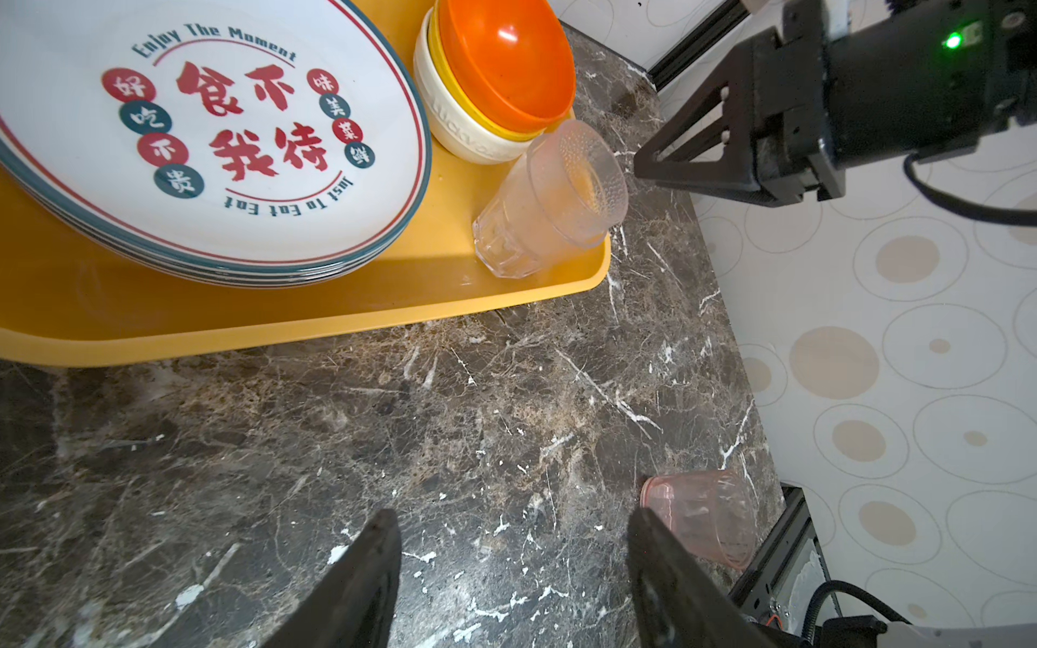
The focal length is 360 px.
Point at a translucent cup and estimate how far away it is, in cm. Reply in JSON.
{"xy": [556, 206], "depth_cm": 23.8}
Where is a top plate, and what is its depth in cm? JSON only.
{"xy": [221, 129], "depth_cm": 19.7}
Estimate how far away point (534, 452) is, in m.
0.303
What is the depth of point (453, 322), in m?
0.287
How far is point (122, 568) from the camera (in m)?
0.159
